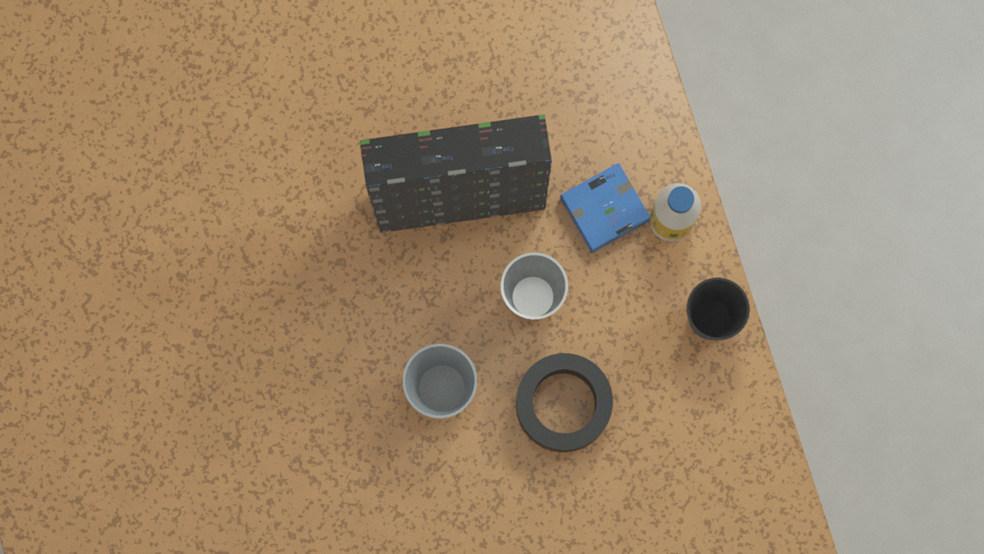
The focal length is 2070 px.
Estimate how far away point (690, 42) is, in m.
3.292
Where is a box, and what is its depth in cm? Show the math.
Pixel: (457, 173)
Opposite edges: (366, 187), (551, 160)
Apparent size = sqrt((551 - 366)^2 + (187 - 160)^2) = 187 px
True size: about 20.4 cm
Distance from the camera = focal length * true size / apparent size = 2070 * 20.4 / 187 = 225.8 cm
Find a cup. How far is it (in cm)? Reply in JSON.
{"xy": [717, 308], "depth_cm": 250.7}
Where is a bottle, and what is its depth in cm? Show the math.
Pixel: (675, 211)
Opposite edges: (655, 202), (694, 222)
Apparent size = sqrt((694 - 655)^2 + (222 - 202)^2) = 44 px
True size: about 5.1 cm
Distance from the camera = focal length * true size / apparent size = 2070 * 5.1 / 44 = 239.9 cm
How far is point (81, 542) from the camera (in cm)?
246.9
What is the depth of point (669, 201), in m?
2.393
